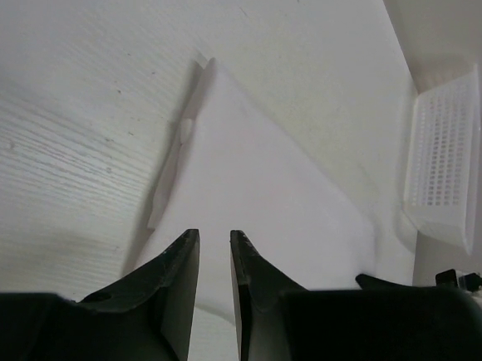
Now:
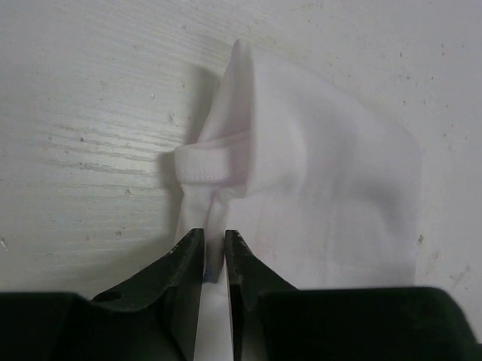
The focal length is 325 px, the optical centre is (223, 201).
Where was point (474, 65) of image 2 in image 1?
[390, 171]
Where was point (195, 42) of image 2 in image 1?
[293, 119]
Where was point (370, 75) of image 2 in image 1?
[349, 160]
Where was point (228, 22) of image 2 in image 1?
[304, 113]
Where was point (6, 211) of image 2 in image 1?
[221, 174]
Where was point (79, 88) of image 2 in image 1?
[254, 126]
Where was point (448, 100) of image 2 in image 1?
[377, 186]
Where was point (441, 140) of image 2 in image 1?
[371, 208]
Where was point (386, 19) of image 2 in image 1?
[359, 132]
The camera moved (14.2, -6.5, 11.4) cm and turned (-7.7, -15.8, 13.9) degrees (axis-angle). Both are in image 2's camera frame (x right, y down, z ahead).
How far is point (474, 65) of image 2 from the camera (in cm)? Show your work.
Match in image 1: (390, 171)
Lens distortion: small
With the camera's turn undone = (390, 171) rotated by (7.7, 15.8, -13.9) degrees = (512, 52)
Shift in x = 512 − 474 = 38 px
Pixels from centre = 512 − 223 = 289 px
Depth = (focal length × move right − pixels from centre × move ahead) / shift = (325 × 14.2 − 289 × 11.4) / 38 = (4615 − 3294.6) / 38 = 1320.4 / 38 = 34.7 cm
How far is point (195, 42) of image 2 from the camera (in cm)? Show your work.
Match in image 1: (293, 119)
Lens distortion: small
With the camera's turn undone = (293, 119) rotated by (7.7, 15.8, -13.9) degrees = (369, 31)
Shift in x = 369 − 195 = 174 px
Pixels from centre = 369 − 223 = 146 px
Depth = (focal length × move right − pixels from centre × move ahead) / shift = (325 × 14.2 − 146 × 11.4) / 174 = (4615 − 1664.4) / 174 = 2950.6 / 174 = 17.0 cm
